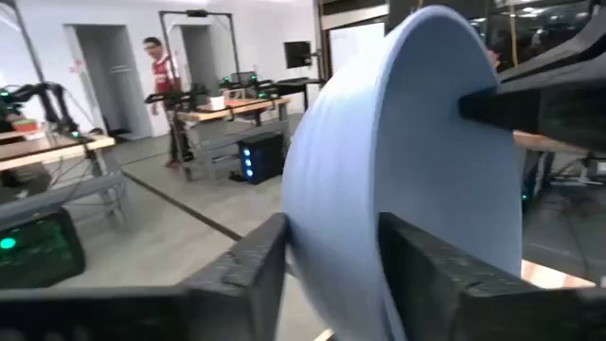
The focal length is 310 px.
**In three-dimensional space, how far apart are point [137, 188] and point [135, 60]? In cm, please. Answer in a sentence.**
The real-world distance between point [137, 188] and point [135, 60] is approximately 262.2 cm.

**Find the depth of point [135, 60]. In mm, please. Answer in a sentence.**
The camera sees point [135, 60] at a depth of 4947 mm.

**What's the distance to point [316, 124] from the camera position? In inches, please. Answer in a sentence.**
Relative to the camera, point [316, 124] sits at a depth of 3.5 in.

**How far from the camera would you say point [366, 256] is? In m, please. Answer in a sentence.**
The range from the camera to point [366, 256] is 0.069 m.

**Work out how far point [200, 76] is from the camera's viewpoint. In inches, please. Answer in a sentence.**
From the lens, point [200, 76] is about 180.0 in away.

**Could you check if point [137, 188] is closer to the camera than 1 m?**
no

